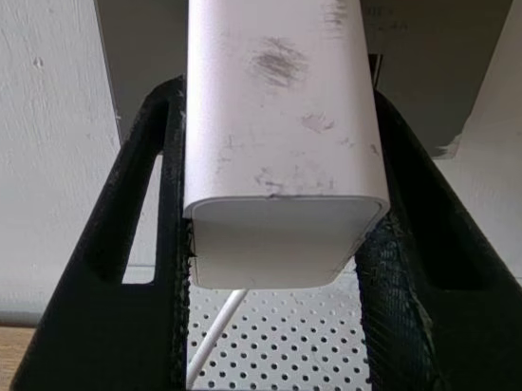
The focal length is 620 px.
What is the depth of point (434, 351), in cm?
7.0
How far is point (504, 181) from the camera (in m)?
0.187
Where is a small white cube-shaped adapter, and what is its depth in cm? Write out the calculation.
Location: (285, 197)
Edge pixels: (186, 117), (376, 117)
Apparent size = 376 - 186 = 190 px
Actual size ~ 2.6 cm
Depth = focal length * actual size / apparent size = 620 * 2.6 / 190 = 8.5 cm
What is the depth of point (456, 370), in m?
0.067
